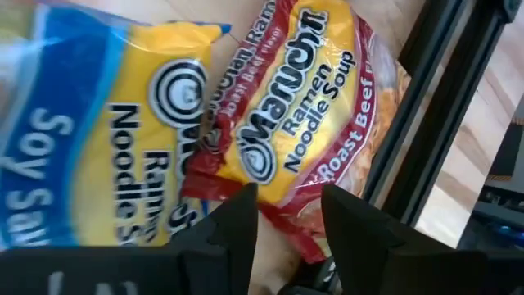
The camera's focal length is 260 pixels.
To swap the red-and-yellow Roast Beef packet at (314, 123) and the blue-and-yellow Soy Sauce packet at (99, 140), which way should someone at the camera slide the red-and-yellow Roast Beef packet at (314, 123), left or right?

left

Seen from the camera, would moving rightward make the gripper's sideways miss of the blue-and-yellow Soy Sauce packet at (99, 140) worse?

yes

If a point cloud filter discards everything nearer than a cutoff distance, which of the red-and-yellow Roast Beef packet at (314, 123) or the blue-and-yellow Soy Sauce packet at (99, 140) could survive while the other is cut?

the red-and-yellow Roast Beef packet

